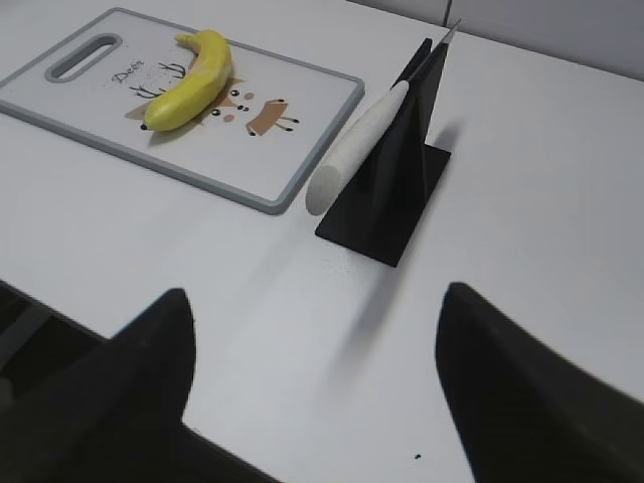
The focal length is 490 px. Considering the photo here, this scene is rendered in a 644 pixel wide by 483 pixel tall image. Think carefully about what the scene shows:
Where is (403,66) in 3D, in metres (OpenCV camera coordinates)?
(0.096, -0.190, 0.604)

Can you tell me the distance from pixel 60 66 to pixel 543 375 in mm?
638

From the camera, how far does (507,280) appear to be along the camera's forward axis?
0.416 meters

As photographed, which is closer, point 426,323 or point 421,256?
point 426,323

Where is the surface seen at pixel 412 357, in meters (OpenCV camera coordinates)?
(0.066, 0.101, 0.371)

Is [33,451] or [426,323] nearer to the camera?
[33,451]

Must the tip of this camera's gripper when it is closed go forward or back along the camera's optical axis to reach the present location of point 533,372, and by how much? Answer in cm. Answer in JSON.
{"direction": "back", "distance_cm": 4.1}

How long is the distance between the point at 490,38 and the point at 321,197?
1.655 feet

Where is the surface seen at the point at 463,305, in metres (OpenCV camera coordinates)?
(0.030, 0.017, 0.105)

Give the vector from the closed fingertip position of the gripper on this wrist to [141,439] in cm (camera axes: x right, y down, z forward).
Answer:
(-3.1, 1.3, -3.4)

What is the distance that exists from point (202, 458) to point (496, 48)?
570mm

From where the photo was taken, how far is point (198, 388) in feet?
1.157

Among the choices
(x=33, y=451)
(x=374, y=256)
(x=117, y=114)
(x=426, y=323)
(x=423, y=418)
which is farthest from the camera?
(x=117, y=114)

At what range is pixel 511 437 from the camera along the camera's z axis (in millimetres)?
82

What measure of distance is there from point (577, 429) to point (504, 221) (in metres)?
0.414

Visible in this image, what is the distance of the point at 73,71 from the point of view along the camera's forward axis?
57.9cm

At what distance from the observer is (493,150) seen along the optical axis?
0.517m

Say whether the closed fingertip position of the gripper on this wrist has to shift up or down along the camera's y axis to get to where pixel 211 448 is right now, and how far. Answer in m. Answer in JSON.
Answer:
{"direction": "down", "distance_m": 0.124}

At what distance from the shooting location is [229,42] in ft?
2.034

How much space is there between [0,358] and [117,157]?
20.6 cm

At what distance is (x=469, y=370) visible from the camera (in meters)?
0.101

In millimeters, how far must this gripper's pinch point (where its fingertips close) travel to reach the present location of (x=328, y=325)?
271

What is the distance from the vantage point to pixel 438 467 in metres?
0.324

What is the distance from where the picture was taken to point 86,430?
0.067 metres

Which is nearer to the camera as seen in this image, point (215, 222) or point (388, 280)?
point (388, 280)

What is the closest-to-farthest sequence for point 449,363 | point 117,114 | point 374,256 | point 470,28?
1. point 449,363
2. point 374,256
3. point 117,114
4. point 470,28

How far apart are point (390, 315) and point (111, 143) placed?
0.328 metres
